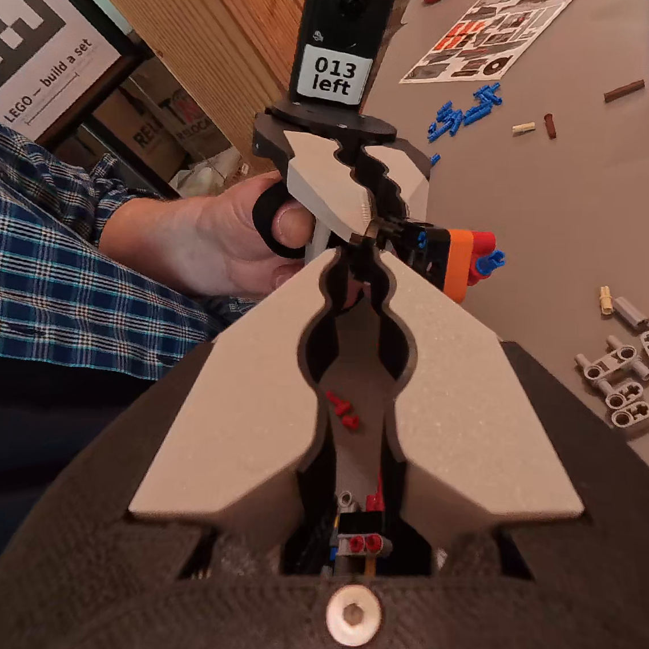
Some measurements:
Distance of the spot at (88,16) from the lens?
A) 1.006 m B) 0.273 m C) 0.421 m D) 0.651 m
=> D)
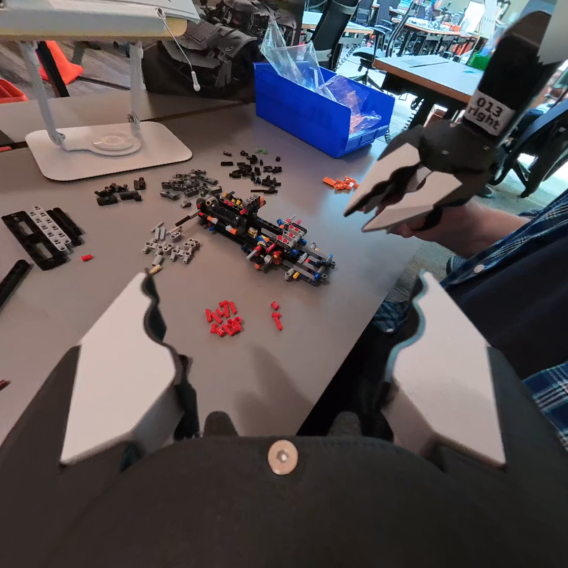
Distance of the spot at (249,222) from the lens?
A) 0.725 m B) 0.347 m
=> B)
